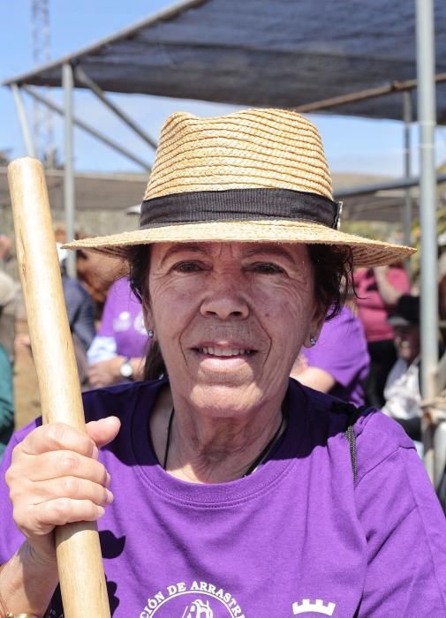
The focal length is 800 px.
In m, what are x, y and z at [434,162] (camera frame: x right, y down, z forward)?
(0.81, -0.56, 3.05)

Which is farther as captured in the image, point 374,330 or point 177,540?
point 374,330

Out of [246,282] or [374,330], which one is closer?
[246,282]

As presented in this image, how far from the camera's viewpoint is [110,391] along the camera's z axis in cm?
178

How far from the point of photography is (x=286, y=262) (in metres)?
1.55

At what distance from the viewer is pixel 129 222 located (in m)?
13.6

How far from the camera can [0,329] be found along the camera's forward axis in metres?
5.77

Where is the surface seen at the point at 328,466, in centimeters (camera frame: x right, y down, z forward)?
(20, 30, 153)

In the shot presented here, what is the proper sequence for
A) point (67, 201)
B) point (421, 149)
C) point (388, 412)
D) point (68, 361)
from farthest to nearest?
point (67, 201) > point (388, 412) > point (421, 149) > point (68, 361)

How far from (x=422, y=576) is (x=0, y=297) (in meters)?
4.12

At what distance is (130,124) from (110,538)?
4.51 meters

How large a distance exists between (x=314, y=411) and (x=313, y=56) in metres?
3.49

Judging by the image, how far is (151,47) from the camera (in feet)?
15.2

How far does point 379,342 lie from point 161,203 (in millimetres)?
4553

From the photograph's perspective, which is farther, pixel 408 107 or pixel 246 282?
pixel 408 107

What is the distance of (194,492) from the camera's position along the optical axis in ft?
4.96

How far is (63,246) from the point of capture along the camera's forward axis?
5.44ft

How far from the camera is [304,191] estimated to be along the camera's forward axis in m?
1.54

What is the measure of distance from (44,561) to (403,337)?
3.94 m

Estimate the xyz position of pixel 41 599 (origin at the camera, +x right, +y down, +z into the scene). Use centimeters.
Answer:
(-32, 51, 141)

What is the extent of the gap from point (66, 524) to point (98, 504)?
0.06m

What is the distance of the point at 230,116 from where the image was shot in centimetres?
154

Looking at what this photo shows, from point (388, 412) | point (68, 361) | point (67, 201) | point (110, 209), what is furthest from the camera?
point (110, 209)
